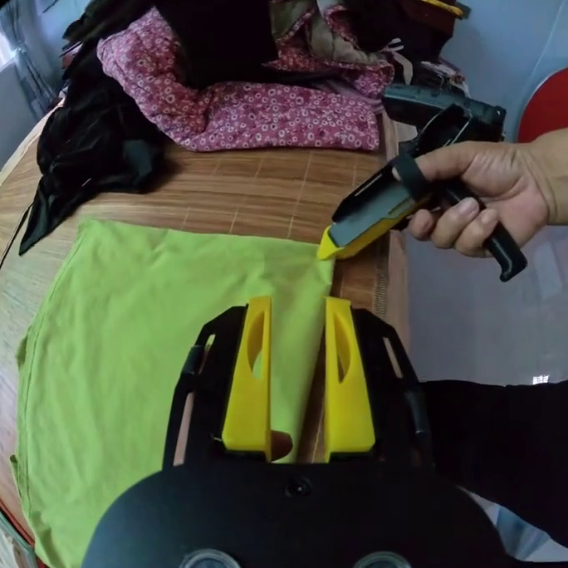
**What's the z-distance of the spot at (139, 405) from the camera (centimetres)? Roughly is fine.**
19

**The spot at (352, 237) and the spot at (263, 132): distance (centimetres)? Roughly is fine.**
25

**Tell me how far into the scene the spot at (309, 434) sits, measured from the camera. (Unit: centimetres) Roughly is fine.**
18

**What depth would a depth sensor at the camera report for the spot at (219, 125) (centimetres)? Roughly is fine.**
33

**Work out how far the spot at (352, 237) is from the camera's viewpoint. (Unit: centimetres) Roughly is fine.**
20

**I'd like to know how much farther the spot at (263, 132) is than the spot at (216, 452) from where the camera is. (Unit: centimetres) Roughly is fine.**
27

